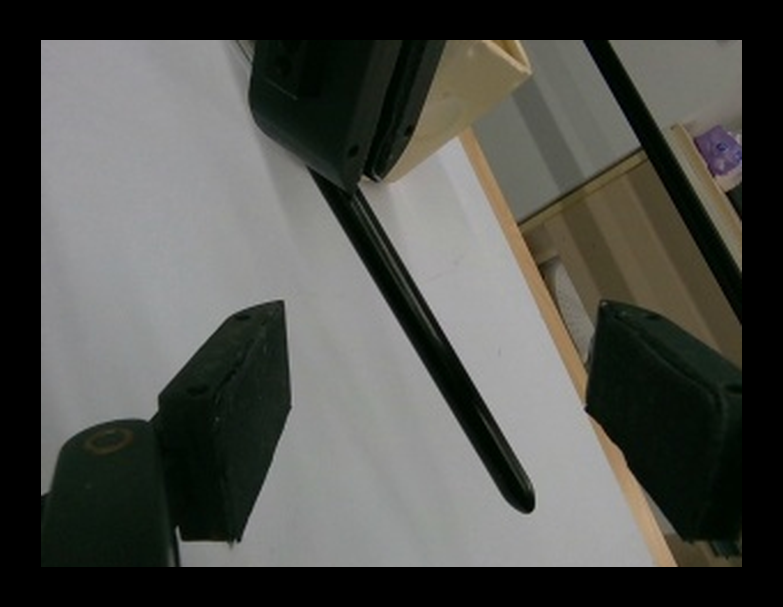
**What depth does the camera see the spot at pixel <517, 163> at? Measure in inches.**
Roughly 58.4 in.

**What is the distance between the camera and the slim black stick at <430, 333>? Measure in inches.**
Roughly 4.2 in.

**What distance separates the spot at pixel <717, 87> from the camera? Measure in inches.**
Roughly 45.2 in.

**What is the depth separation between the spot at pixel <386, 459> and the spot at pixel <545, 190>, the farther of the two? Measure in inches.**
Roughly 48.0 in.

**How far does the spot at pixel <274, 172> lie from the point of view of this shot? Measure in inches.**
Roughly 9.8 in.

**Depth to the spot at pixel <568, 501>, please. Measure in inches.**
Roughly 12.3 in.

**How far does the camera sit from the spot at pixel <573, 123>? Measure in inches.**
Roughly 53.9 in.

